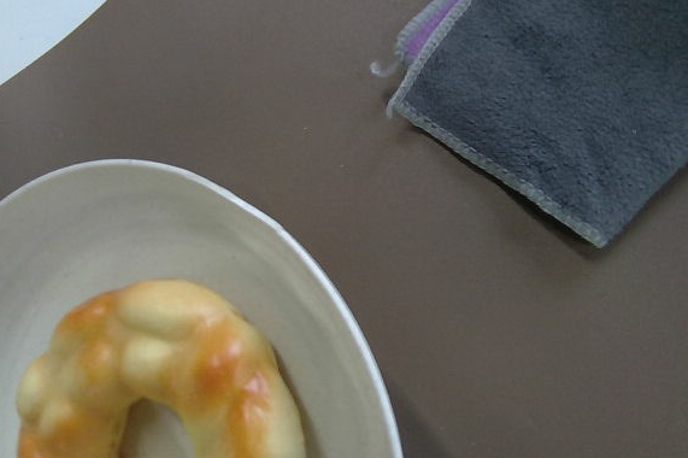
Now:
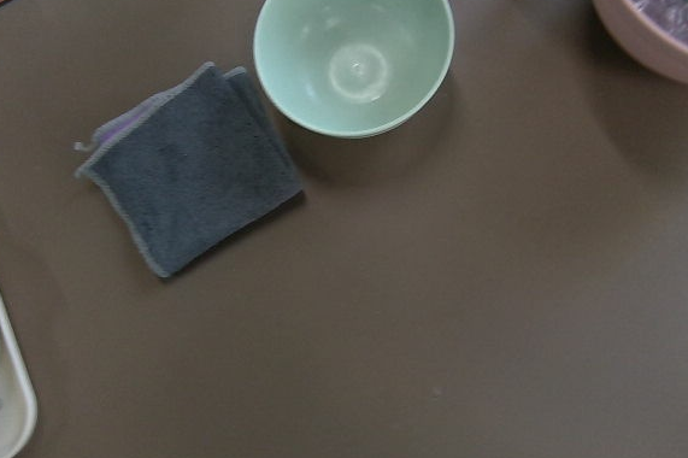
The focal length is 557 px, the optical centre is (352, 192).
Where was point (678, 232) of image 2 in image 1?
out of view
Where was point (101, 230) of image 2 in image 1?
[443, 197]
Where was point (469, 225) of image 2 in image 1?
out of view
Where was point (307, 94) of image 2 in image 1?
out of view
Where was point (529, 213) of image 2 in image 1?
out of view
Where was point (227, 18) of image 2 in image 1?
out of view
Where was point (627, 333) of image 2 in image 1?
out of view
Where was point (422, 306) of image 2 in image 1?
out of view
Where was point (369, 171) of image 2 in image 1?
out of view
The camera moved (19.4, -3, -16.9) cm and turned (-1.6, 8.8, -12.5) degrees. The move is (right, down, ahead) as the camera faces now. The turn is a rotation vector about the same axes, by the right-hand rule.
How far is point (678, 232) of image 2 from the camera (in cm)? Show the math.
Same point in image 1: out of view, so can't triangulate
Estimated depth ~ 37.5 cm
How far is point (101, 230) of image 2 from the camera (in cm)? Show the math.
Same point in image 1: (443, 197)
Lens distortion: small
With the camera's turn undone = (443, 197) rotated by (1.6, -8.8, 12.5) degrees = (356, 192)
Disparity in x = 356 - 101 = 255 px
Pixels from centre = 356 - 352 = 4 px
Depth = (focal length * move right - pixels from centre * move ahead) / disparity = (557 * 19.4 - 4 * (-16.9)) / 255 = (10805.8 - (-67.6)) / 255 = 10873.4 / 255 = 42.6 cm
